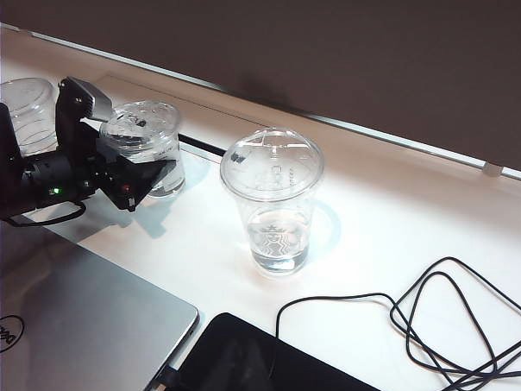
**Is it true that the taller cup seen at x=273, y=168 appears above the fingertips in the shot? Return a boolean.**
True.

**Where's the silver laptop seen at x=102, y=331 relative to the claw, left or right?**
Left for the silver laptop seen at x=102, y=331.

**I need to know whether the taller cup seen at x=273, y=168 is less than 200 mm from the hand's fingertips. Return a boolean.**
false

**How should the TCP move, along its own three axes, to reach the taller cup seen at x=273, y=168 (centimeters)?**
Move 0.4 cm left, 7.3 cm down and 25.4 cm forward.

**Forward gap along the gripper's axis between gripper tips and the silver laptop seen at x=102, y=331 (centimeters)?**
Roughly 20.1 cm ahead of the tips.

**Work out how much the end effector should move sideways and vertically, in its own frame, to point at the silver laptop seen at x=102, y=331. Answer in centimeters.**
Move 17.2 cm left and 22.8 cm down.

